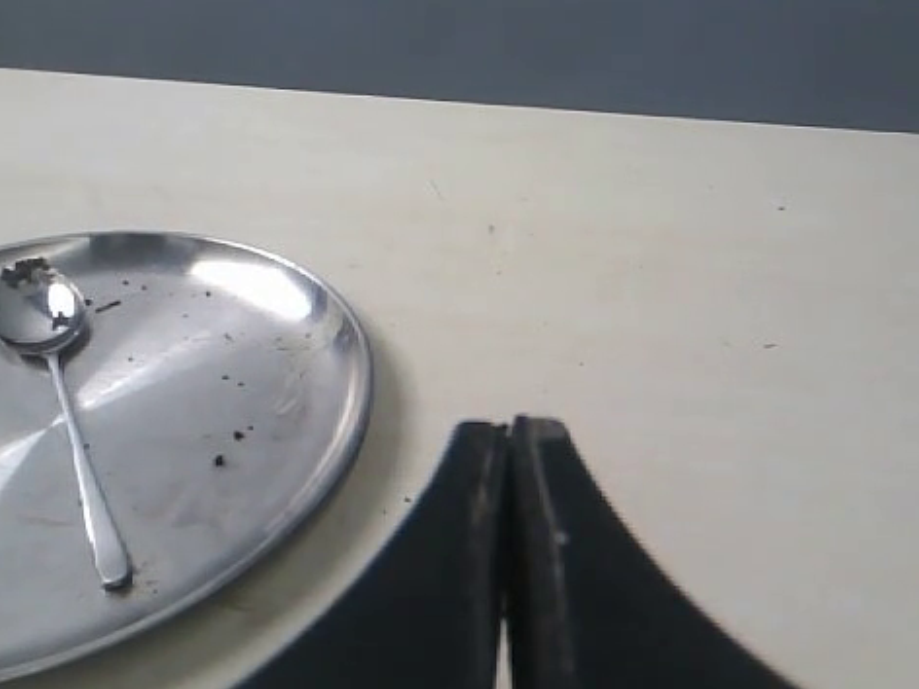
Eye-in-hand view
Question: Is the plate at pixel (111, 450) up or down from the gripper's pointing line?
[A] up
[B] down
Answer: B

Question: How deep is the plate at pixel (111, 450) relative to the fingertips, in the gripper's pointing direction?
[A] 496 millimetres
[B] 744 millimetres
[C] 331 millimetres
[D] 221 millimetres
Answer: D

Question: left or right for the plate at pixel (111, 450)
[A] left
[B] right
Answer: A

